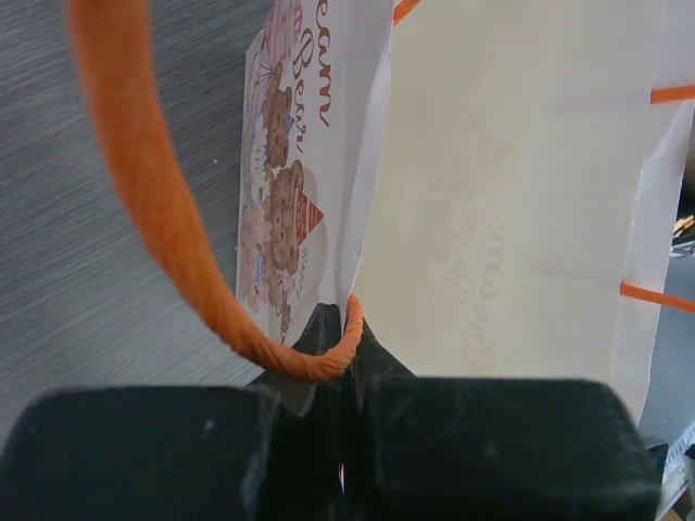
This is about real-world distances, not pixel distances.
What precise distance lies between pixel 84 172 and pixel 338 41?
0.25m

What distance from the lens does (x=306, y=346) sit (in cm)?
10.3

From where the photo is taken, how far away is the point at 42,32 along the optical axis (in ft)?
0.93

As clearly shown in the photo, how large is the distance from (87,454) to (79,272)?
0.34 meters

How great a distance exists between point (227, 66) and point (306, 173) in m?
0.22

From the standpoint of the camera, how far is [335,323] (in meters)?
0.12

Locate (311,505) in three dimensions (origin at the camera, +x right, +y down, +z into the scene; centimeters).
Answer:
(-0.6, 3.9, 6.8)

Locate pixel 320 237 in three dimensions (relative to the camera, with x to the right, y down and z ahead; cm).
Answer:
(-1.0, -0.9, 15.3)

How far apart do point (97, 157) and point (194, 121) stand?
0.08m

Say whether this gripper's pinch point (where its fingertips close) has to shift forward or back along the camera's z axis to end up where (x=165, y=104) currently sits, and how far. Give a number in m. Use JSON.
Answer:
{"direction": "forward", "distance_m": 0.173}

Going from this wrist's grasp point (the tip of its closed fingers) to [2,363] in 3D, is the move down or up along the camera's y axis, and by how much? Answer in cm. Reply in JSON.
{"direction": "down", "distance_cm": 5.4}

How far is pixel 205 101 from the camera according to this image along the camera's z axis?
1.094 feet

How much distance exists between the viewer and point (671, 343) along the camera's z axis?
26.30 inches

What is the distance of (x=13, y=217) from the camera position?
29.3 centimetres

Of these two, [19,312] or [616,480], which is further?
[19,312]

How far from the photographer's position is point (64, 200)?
30.4cm

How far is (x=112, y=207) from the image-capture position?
31.8cm

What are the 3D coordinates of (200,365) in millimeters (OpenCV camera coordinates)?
(-127, 88, 365)

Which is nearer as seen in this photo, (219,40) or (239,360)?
(219,40)

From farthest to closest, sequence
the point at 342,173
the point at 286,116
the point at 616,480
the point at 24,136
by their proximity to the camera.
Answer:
1. the point at 24,136
2. the point at 286,116
3. the point at 342,173
4. the point at 616,480

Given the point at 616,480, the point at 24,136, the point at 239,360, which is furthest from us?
the point at 239,360

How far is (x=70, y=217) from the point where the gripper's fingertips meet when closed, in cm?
26.0

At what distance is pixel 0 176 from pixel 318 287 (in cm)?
27.0

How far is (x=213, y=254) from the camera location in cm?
35.4

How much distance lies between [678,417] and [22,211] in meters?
0.94

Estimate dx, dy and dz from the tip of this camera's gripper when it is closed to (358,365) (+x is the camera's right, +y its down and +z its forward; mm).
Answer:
(6, 3, -59)

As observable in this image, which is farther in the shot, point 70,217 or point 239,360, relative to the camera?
point 239,360
